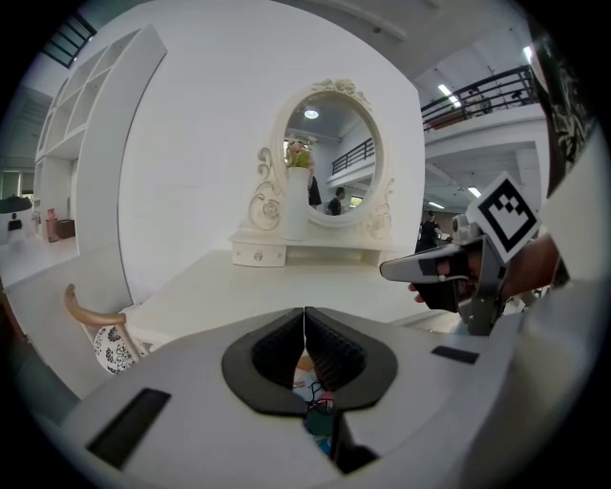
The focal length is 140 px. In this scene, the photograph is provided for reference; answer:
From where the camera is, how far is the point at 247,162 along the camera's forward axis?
491mm

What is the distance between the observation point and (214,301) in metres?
0.241

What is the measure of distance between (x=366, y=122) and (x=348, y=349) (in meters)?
0.863

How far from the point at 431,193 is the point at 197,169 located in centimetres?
560.1

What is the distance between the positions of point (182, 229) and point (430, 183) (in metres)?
5.147

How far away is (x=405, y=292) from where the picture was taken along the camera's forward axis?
35.3cm

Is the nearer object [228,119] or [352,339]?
[352,339]

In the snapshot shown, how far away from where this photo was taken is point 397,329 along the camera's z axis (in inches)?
2.64

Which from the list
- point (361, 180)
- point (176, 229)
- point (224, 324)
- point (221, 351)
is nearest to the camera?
point (221, 351)

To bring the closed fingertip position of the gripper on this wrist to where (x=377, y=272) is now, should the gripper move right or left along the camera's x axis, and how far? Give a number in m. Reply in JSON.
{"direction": "right", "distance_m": 0.269}

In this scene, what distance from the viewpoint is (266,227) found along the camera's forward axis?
523mm

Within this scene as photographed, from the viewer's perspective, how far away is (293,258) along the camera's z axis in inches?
22.21

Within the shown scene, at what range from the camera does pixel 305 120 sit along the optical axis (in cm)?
50.8

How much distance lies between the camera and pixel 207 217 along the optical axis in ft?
1.650

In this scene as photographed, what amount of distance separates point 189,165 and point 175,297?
0.512 metres

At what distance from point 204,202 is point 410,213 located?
1014 millimetres

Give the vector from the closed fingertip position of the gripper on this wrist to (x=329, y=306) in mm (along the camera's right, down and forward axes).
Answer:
(46, 85, 172)

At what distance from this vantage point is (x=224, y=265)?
16.30 inches

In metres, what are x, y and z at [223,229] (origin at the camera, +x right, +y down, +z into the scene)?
(-0.314, -0.040, 0.523)

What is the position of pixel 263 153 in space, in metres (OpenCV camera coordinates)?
(-0.149, -0.324, 0.481)

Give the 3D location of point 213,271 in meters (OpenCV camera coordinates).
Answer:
(-0.251, 0.089, 0.357)

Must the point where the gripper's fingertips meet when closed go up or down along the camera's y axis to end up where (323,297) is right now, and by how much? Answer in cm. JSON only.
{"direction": "down", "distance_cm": 7.8}

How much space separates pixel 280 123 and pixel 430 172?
409.3cm

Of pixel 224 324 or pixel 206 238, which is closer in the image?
pixel 224 324

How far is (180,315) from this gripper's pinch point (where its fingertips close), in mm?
238

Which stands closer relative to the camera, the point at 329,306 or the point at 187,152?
the point at 329,306

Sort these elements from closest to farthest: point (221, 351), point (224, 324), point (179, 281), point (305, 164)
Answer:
point (221, 351)
point (224, 324)
point (179, 281)
point (305, 164)
